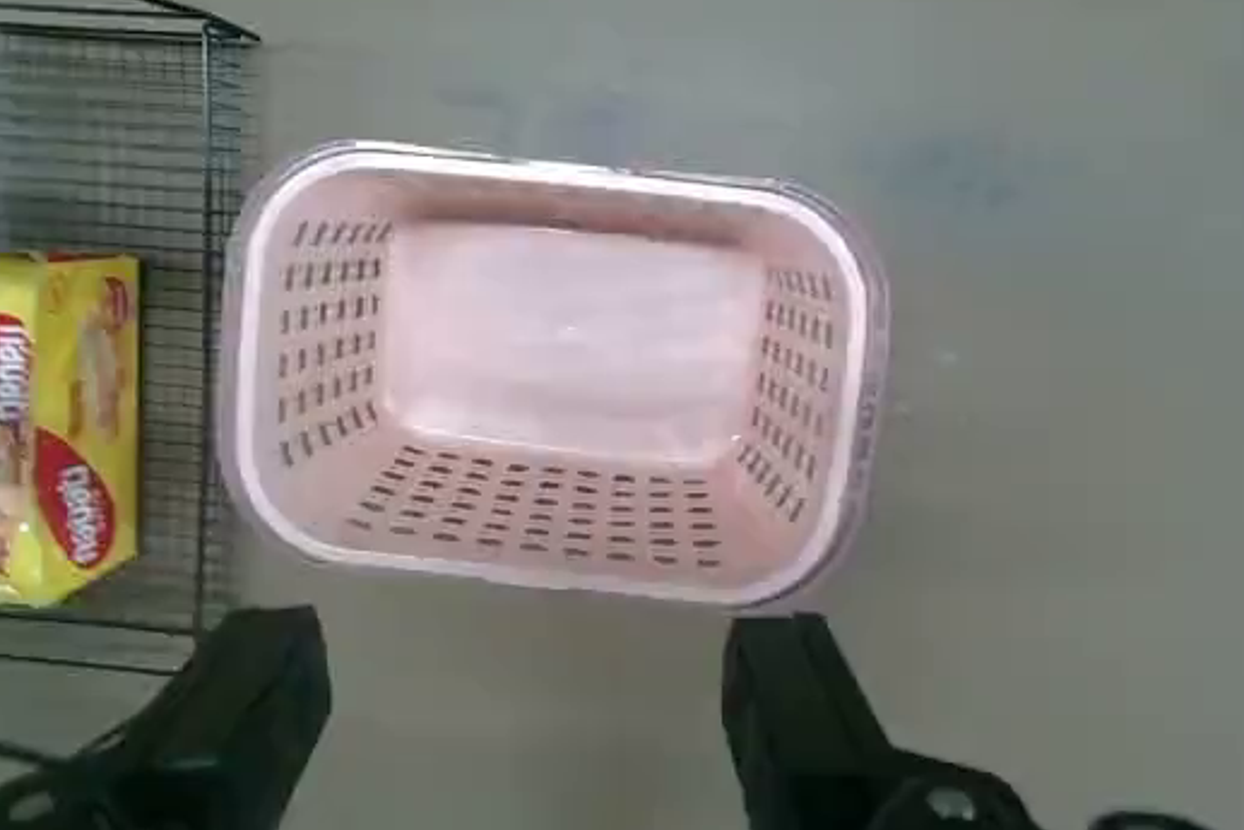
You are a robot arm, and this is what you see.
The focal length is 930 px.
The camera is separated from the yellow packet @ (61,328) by 52.6 cm.
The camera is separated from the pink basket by 59.2 cm.
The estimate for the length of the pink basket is 29.8 cm.
